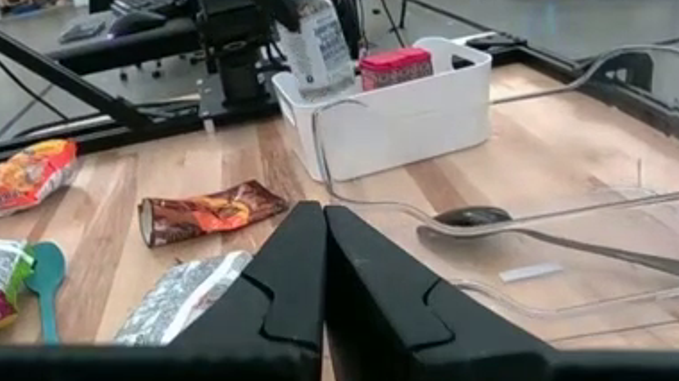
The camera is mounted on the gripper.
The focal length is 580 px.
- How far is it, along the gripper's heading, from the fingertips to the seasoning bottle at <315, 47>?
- It's 16.5in.
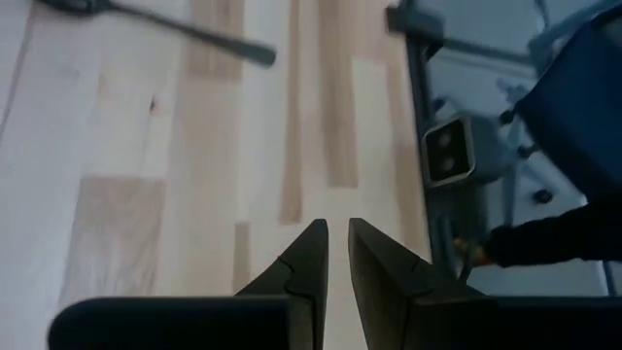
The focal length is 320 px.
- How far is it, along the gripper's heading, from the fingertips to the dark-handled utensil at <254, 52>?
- It's 6.2in.
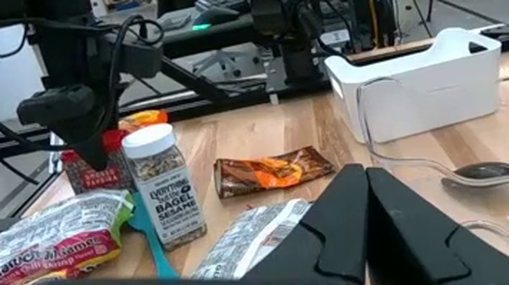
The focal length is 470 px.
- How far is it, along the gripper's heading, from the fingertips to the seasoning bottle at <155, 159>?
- It's 10.4in.
